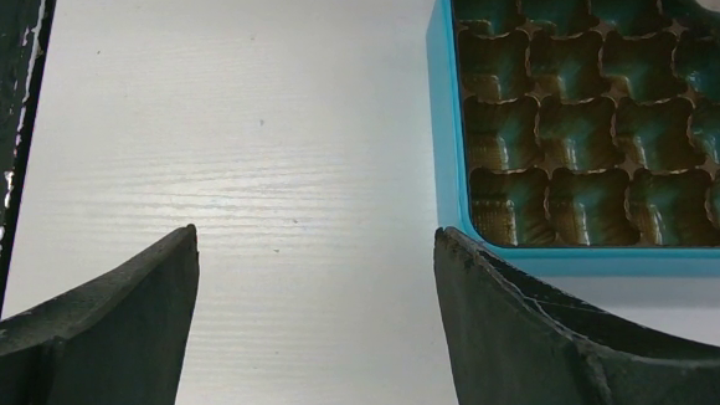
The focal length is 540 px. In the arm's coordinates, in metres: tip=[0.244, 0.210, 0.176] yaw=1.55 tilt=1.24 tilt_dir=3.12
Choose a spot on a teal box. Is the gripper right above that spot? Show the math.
Teal box: pixel (627, 165)
Where the gripper would land: (317, 308)
Offset right in the image: about 0.167 m
Offset up in the image: about 0.068 m
Image right, in the arm's axes = (cos(yaw), sin(yaw)) = (cos(1.55), sin(1.55)) = (0.021, 1.000)
Image up, in the arm's axes = (-sin(yaw), cos(yaw)) = (-1.000, 0.021)
Move = offset right * image right + offset up * image up = 0.167 * (0.021, 1.000) + 0.068 * (-1.000, 0.021) = (-0.064, 0.168) m
Target = tip + move = (0.244, 0.210) + (-0.064, 0.168) = (0.180, 0.378) m
Distance to move = sqrt((-0.064)^2 + 0.168^2) = 0.180 m
Lined up (within 0.02 m)? 0.180 >= 0.02, so no
